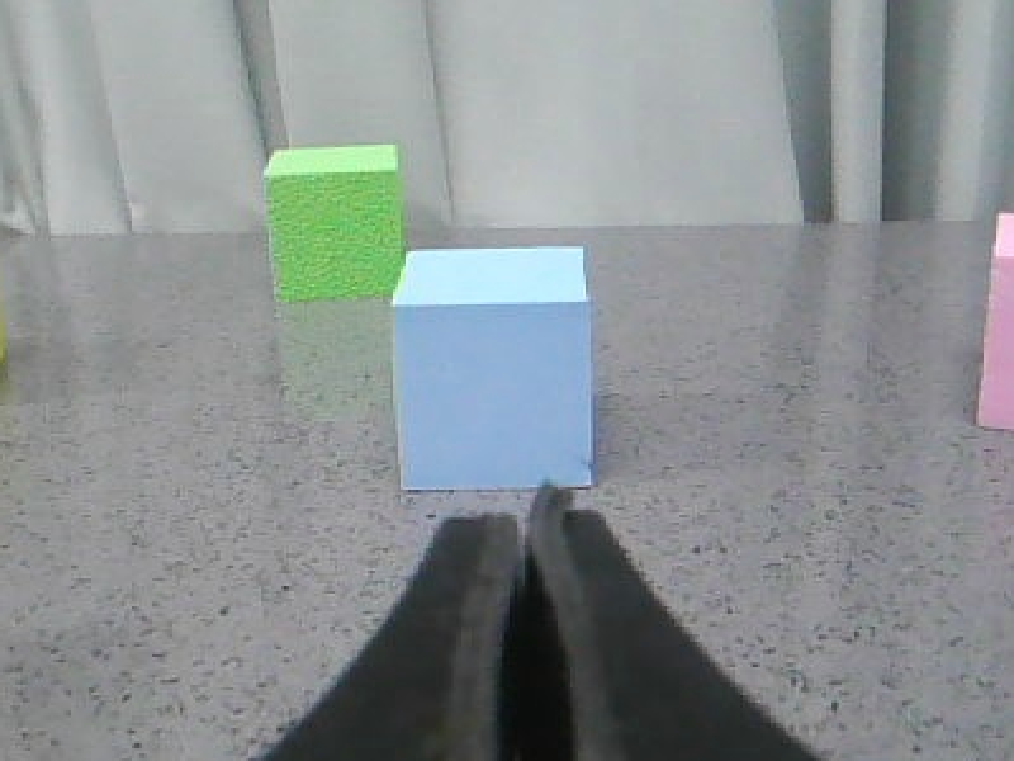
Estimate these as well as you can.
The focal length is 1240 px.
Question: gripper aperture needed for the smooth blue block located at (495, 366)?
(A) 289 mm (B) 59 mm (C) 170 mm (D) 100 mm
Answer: (B)

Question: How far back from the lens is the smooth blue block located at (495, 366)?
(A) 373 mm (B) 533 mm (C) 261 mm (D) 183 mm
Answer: (A)

